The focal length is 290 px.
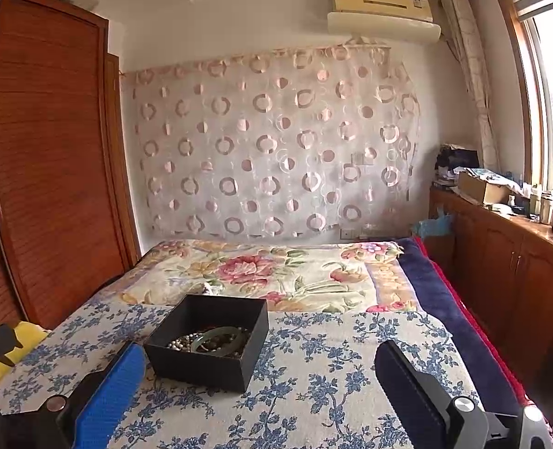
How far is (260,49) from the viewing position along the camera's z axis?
75.68 inches

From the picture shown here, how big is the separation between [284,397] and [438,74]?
8.155 ft

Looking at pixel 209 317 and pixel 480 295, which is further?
pixel 480 295

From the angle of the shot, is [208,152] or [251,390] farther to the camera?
[208,152]

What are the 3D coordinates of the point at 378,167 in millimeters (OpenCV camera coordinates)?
(774, -449, 2049)

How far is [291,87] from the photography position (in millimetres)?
1973

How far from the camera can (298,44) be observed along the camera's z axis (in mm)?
1890

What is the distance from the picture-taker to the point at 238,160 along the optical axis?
2.15m

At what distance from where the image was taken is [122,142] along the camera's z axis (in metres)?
2.11

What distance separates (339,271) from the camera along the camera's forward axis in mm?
1228

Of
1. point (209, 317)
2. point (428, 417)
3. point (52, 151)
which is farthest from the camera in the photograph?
point (52, 151)

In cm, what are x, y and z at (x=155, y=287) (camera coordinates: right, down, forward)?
(-50.6, 25.2, 109.4)

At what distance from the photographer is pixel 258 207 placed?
2.23 m

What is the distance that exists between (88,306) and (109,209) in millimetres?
943

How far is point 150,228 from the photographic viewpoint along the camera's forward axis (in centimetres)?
234.6

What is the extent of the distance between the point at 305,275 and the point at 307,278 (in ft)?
0.09

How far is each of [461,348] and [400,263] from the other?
0.62 meters
